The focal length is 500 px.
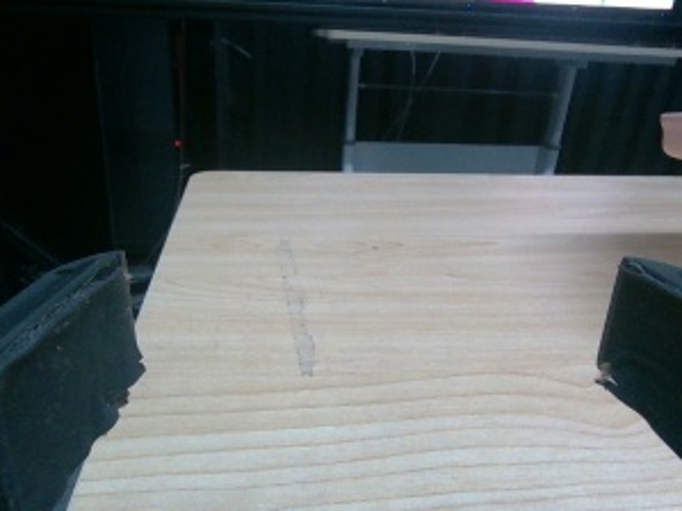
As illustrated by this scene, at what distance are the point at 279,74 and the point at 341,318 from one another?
2.945ft

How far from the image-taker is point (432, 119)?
1178 mm

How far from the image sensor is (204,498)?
16.0cm

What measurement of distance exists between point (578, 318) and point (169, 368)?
21.8cm

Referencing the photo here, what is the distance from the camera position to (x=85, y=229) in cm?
105.9

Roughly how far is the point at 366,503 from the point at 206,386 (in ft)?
0.277

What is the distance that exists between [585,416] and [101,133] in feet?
3.355

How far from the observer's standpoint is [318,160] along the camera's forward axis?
1140 millimetres

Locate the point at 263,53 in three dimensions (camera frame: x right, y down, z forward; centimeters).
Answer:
(-16.3, -42.2, 102.9)

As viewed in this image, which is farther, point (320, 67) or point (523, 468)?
point (320, 67)

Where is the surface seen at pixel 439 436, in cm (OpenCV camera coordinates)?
(3.8, 7.1, 19.4)

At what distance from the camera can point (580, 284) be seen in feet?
1.043

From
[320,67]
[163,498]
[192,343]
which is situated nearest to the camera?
[163,498]

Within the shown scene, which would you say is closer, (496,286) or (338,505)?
(338,505)

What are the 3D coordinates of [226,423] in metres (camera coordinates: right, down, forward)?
(-0.045, 0.066, 0.192)

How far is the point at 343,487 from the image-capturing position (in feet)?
0.554

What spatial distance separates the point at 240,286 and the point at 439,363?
0.122 meters

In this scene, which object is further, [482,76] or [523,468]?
[482,76]

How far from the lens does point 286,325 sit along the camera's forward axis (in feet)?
0.842

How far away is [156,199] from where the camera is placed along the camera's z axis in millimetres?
1074

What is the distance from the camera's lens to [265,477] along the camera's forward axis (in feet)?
0.558

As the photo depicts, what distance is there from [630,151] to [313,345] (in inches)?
54.53

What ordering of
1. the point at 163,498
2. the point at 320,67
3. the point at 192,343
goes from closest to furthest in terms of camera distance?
the point at 163,498
the point at 192,343
the point at 320,67
